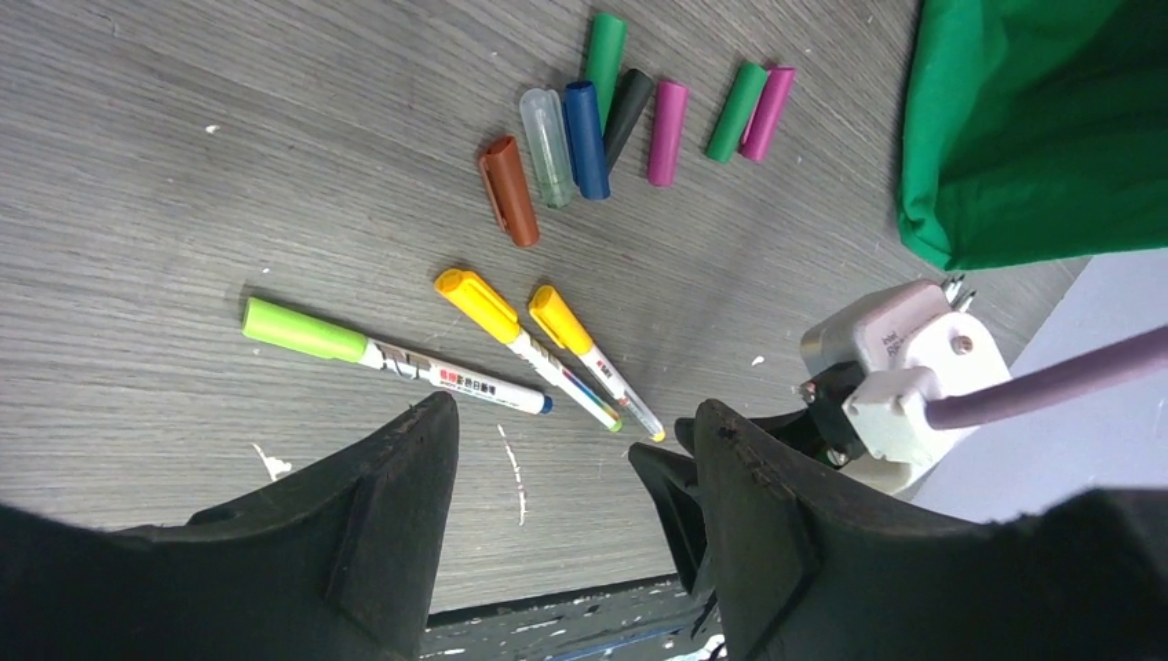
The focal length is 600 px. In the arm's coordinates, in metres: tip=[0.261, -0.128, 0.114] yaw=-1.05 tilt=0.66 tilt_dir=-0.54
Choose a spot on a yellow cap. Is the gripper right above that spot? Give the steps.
Yellow cap: at (460, 285)
Where the gripper would land: (423, 260)
Offset right in the picture ≈ 0.009 m
Offset up in the picture ≈ -0.007 m
Picture right, in the arm's axes = (cos(yaw), sin(yaw)) = (cos(-1.05), sin(-1.05)) = (0.498, -0.867)
Picture up, in the arm's axes = (-sin(yaw), cos(yaw)) = (0.867, 0.498)
Move = offset right · picture right + offset up · picture up = 0.009 · (0.498, -0.867) + (-0.007) · (0.867, 0.498) = (-0.002, -0.011) m
New position = tip + move = (0.261, -0.128) + (-0.002, -0.011) = (0.259, -0.139) m
Distance to move = √((-0.002)² + (-0.011)²) = 0.011 m
Lined up (within 0.02 m)? 0.011 < 0.02, so yes
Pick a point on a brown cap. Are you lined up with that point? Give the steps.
Brown cap: at (500, 165)
Where the gripper would land: (423, 260)
Offset right in the picture ≈ 0.027 m
Offset up in the picture ≈ 0.035 m
Picture right, in the arm's axes = (cos(yaw), sin(yaw)) = (cos(-1.05), sin(-1.05)) = (0.498, -0.867)
Picture up, in the arm's axes = (-sin(yaw), cos(yaw)) = (0.867, 0.498)
Move = offset right · picture right + offset up · picture up = 0.027 · (0.498, -0.867) + 0.035 · (0.867, 0.498) = (0.044, -0.006) m
New position = tip + move = (0.261, -0.128) + (0.044, -0.006) = (0.305, -0.134) m
Distance to move = √(0.044² + (-0.006)²) = 0.044 m
Lined up (within 0.02 m)? 0.044 ≥ 0.02, so no
